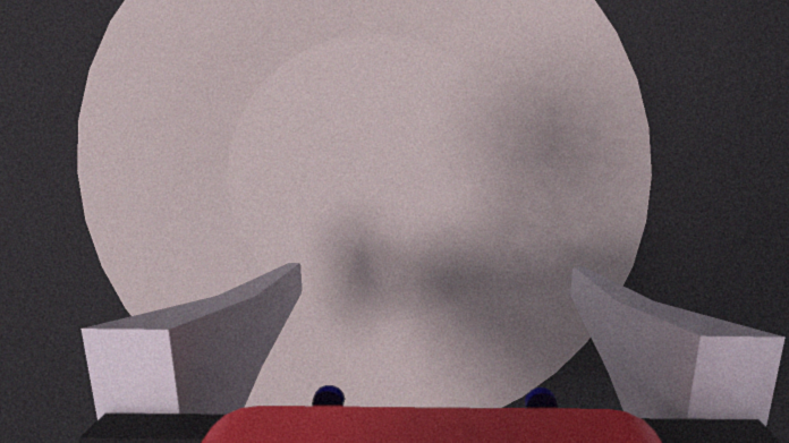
How far forward until the jaws are level with the spot at pixel (x=161, y=163)? -> 40 mm.
Determine whether the plate located at (x=368, y=144) is positioned to the right of the gripper in the frame. -> No.
How far apart sideways are the gripper tips and the spot at pixel (x=161, y=163), and in what direction? -> 116 mm to the left.
How far ahead of your fingertips is the plate located at (x=368, y=144), counting only the way the gripper faces? -> 51 mm.
What forward advance puts the fingertips level with the spot at pixel (x=619, y=257)? -> 38 mm.
In which lateral direction, left or right, does the spot at pixel (x=619, y=257) sit relative to the gripper? -> Right.
Vertically, in the gripper's view, how far is the plate located at (x=368, y=144) from the jaws' center line? -> 39 mm up.
